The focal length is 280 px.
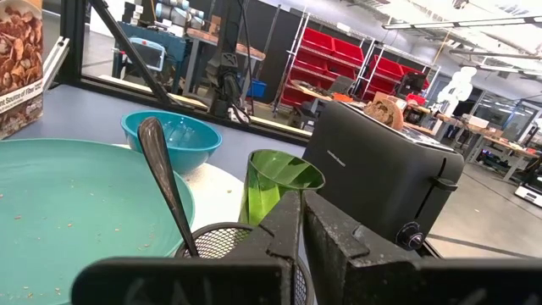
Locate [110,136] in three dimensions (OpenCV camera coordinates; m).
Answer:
(-0.287, -0.030, 0.480)

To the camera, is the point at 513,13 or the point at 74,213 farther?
the point at 513,13

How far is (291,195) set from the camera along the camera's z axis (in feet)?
0.325

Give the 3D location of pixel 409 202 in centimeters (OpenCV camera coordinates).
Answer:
(18.5, 6.5, 36.4)

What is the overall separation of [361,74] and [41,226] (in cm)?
482.6

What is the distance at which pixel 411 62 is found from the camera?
4.641 metres

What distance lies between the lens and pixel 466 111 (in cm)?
359.7

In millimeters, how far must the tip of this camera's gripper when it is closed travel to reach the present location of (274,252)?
52

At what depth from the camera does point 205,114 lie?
0.726m

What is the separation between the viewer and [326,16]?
4.551 meters

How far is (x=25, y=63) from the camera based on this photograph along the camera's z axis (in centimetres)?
39.9

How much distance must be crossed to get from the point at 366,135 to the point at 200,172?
26.8cm

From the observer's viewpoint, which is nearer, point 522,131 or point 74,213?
point 74,213

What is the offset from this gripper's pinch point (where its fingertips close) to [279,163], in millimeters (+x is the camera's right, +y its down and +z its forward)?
(-2, -5, 238)

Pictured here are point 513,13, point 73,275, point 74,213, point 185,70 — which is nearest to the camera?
point 73,275

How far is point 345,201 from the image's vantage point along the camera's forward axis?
0.416 meters

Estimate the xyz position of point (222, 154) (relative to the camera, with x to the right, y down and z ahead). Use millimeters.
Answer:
(-103, 2, 563)

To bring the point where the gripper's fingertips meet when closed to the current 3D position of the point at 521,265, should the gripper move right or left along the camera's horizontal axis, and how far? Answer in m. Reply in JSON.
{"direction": "right", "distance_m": 0.020}

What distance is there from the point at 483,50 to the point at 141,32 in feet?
16.699

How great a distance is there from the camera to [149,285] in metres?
0.034

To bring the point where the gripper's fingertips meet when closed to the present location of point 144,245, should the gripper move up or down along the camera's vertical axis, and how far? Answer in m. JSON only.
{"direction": "down", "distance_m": 0.075}

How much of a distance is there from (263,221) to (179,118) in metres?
0.450

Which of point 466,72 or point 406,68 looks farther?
point 406,68

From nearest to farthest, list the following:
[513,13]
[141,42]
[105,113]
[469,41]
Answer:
[105,113] < [141,42] < [513,13] < [469,41]

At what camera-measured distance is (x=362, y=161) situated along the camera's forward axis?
0.397m

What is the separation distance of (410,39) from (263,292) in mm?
5679

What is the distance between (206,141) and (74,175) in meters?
0.201
